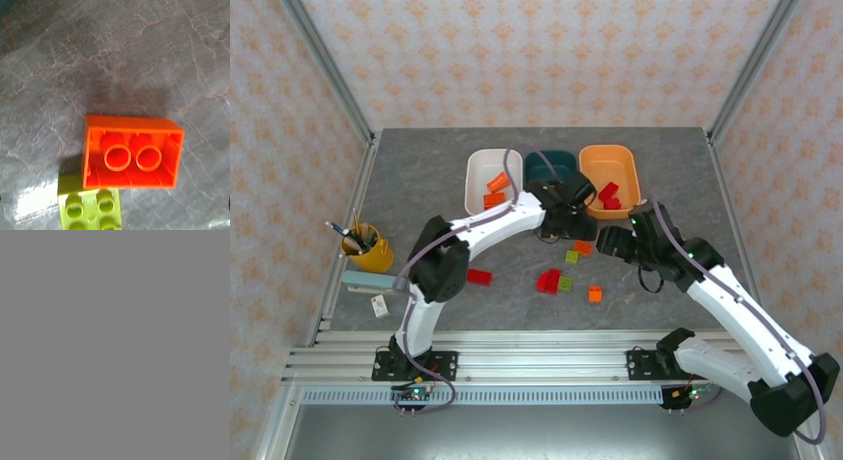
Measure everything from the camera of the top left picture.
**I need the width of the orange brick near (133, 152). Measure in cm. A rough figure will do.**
5 centimeters

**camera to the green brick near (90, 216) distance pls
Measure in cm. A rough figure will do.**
13 centimeters

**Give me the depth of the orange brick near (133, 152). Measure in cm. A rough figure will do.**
13 centimeters

